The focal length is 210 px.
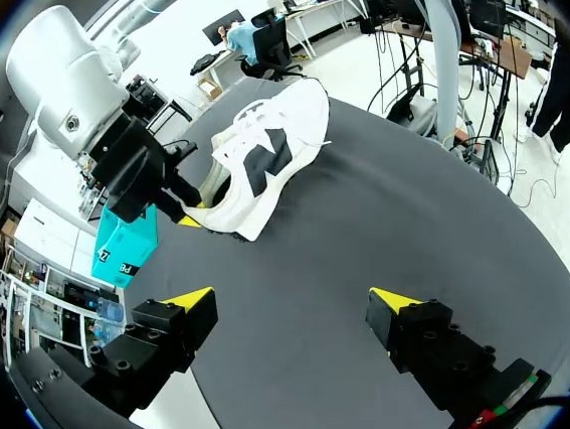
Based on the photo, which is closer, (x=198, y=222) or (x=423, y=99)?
(x=198, y=222)

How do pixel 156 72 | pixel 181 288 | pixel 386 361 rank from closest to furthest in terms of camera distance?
pixel 386 361 → pixel 181 288 → pixel 156 72

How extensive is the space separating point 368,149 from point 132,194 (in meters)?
0.393

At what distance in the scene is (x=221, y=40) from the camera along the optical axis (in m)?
2.219

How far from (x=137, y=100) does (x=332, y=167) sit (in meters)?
2.371

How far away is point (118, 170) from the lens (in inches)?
6.25

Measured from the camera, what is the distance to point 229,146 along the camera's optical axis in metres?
0.263

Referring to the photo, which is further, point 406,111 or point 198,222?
point 406,111

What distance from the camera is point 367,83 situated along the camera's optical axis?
1681 mm

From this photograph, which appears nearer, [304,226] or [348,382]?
[348,382]

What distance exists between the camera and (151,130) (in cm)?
268.4

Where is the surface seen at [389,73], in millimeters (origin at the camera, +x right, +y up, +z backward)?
(1054, 1443, -1617)

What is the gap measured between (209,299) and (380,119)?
466 millimetres

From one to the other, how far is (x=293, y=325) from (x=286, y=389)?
112 mm

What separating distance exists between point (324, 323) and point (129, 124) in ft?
1.159

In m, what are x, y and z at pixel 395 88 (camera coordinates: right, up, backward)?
(0.972, 1.120, -1.452)

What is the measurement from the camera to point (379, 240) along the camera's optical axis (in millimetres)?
298

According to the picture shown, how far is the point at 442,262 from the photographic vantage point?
9.21 inches

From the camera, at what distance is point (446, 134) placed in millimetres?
662

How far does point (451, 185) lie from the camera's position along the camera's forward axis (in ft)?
0.882

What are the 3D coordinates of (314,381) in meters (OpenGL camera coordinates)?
(0.040, -0.246, -0.241)

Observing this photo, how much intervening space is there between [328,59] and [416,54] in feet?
6.037

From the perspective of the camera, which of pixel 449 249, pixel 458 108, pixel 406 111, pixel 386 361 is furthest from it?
pixel 406 111
